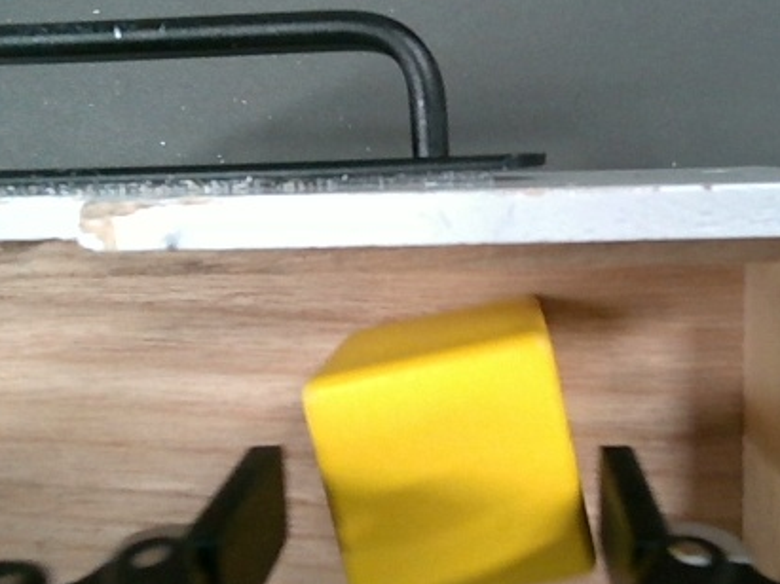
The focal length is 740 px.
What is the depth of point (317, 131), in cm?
29.6
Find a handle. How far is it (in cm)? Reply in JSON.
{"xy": [302, 31], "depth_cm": 14.8}
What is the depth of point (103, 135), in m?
0.297
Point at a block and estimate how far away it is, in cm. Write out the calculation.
Location: (437, 414)
Opposite edges: (325, 481), (568, 431)
Apparent size = √((568 − 325)² + (481 − 431)²) = 248 px
Physical size ≈ 4.8 cm
Distance = focal length × physical size ÷ apparent size = 740 × 4.8 ÷ 248 = 14.3 cm
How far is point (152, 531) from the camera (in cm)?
12.0
